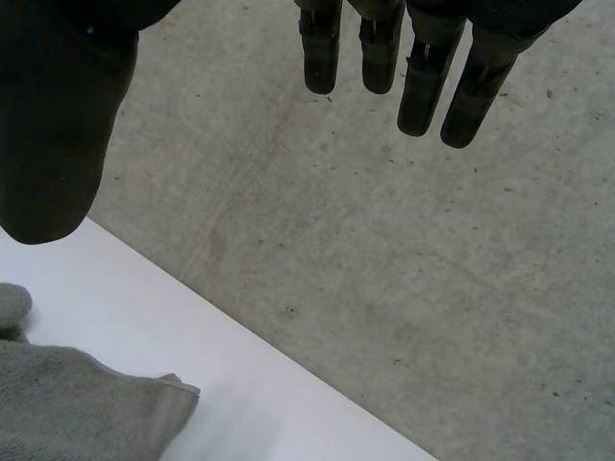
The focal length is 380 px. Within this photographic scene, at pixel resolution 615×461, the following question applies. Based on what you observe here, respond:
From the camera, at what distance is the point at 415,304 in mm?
637

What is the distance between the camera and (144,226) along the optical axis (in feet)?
2.385

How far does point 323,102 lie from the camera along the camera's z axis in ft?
2.092

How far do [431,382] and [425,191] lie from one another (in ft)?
1.067

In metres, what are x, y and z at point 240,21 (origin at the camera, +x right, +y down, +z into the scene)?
(-0.110, -0.358, 0.654)

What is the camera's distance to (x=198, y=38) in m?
0.672

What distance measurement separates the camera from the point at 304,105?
0.645 meters

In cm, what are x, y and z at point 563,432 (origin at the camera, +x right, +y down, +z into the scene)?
(41.9, 33.2, 60.6)

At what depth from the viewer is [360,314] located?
2.156ft

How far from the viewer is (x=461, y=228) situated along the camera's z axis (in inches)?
24.05

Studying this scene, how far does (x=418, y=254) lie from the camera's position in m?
0.629

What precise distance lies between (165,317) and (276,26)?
1.695 feet

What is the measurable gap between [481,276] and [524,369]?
0.167m

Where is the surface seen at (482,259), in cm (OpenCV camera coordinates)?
(28.8, 5.3, 60.8)

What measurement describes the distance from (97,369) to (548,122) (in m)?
0.687

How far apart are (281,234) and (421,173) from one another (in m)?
0.259

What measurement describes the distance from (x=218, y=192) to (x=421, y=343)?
443 mm

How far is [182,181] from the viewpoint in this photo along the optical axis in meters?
0.703
